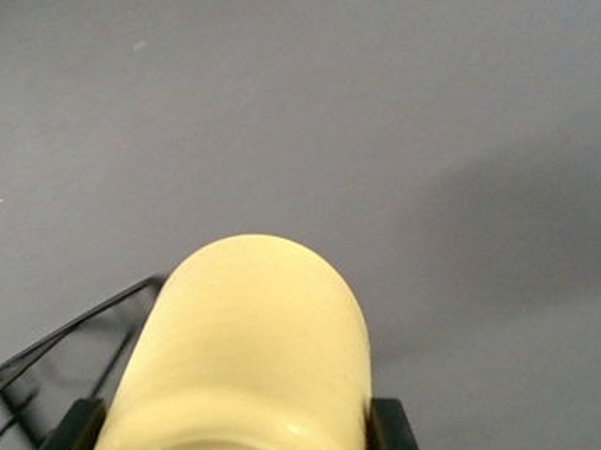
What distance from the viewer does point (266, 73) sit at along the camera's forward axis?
34.0 centimetres

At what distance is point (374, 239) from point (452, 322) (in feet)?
0.203

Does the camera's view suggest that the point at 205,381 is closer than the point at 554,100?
Yes

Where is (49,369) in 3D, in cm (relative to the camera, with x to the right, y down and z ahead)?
(-15.4, 8.9, 39.5)

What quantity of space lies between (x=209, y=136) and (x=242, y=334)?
0.224 metres

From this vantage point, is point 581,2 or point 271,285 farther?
point 581,2

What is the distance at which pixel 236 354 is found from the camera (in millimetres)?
134

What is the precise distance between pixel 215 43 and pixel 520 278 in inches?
7.94

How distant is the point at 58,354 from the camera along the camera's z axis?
0.393m

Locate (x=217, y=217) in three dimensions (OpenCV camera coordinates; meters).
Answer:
(-0.046, -0.004, 0.361)

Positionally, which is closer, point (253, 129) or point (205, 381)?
point (205, 381)

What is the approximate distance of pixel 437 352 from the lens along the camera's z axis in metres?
0.365

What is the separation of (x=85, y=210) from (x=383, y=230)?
16.8cm

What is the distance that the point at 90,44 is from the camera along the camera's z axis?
347mm

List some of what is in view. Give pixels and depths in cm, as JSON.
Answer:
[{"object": "yellow cup", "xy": [234, 433], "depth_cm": 11.9}]

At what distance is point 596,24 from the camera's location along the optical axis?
0.316 meters

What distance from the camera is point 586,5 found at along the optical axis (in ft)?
1.032

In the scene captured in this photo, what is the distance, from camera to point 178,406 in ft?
0.396
